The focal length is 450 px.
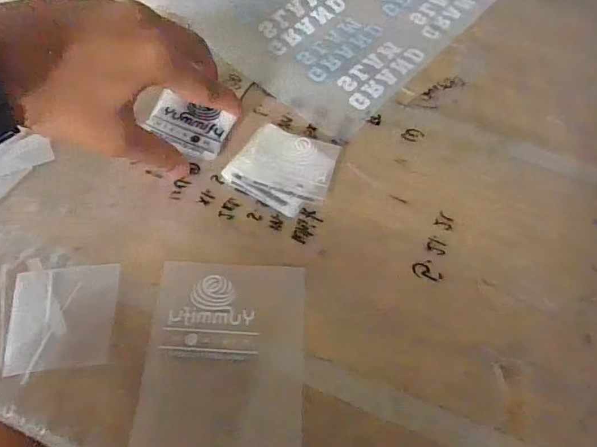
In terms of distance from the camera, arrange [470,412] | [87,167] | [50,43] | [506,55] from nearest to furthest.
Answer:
[50,43]
[470,412]
[87,167]
[506,55]

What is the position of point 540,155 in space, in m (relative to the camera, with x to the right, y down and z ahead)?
(0.173, -0.049, 0.325)

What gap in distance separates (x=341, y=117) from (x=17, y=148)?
8.89 inches

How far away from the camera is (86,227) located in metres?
0.276

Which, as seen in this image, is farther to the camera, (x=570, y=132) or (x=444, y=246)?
(x=570, y=132)

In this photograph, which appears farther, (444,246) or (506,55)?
(506,55)

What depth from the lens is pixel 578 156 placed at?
0.327 meters

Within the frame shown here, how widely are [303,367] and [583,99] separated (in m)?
0.300

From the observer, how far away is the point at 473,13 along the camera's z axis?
0.399m

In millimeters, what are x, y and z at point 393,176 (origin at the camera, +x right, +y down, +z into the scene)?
(65, -32, 308)

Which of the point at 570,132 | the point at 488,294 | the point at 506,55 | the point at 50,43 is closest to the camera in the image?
the point at 50,43

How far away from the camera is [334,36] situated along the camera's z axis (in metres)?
0.373

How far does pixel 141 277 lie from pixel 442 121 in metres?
0.240

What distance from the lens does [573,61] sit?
0.373 meters

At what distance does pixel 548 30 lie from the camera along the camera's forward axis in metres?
0.403

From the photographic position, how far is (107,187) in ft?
0.964

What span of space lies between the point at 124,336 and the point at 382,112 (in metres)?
0.233

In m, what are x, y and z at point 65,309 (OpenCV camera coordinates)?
(-0.130, 0.048, 0.245)

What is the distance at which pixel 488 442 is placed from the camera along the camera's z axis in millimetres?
232

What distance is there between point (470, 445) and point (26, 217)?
0.941ft

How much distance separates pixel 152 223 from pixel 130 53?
0.102 metres

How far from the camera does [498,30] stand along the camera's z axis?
0.393 m

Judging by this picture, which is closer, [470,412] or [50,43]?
[50,43]
